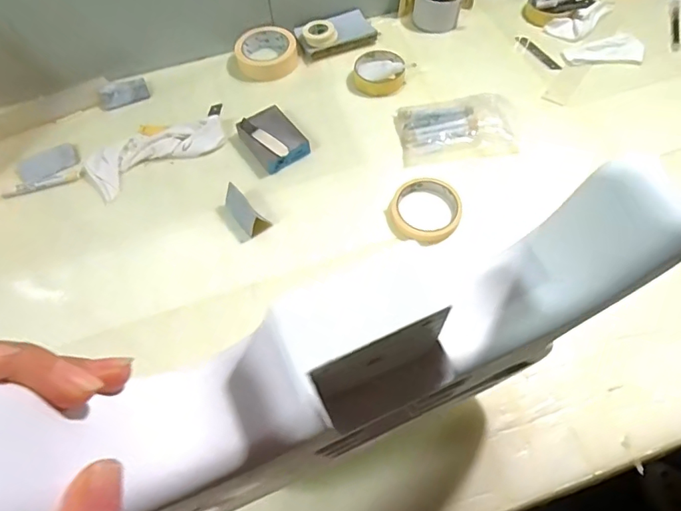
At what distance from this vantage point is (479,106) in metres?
0.74

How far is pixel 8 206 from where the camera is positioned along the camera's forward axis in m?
0.69

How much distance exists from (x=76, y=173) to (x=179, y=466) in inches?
25.89

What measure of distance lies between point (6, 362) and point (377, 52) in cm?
77.4

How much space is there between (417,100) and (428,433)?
1.583 feet

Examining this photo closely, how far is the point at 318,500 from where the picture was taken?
0.49 m

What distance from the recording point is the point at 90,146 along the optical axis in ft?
2.40

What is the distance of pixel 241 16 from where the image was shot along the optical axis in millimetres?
845

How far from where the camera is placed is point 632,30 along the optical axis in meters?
0.83

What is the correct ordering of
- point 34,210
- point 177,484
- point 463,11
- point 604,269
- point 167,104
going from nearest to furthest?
point 177,484 → point 604,269 → point 34,210 → point 167,104 → point 463,11

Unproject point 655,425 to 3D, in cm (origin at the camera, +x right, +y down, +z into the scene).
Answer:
(32.5, 17.5, 51.3)

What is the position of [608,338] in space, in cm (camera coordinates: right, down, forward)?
(30.6, 9.5, 56.9)

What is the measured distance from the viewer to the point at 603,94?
75.2 centimetres

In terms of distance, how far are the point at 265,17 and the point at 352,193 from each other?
36.6cm

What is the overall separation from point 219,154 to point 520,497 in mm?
569

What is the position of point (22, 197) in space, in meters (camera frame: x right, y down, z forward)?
(-0.440, -0.080, 0.688)

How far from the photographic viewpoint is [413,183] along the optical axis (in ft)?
2.18

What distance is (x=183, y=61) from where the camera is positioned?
86.0 cm

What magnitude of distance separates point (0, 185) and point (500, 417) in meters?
0.72

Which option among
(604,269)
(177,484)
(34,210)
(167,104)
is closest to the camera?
(177,484)

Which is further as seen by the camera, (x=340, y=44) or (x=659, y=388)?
(x=340, y=44)

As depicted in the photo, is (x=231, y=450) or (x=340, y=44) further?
(x=340, y=44)

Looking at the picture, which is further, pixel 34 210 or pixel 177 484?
pixel 34 210
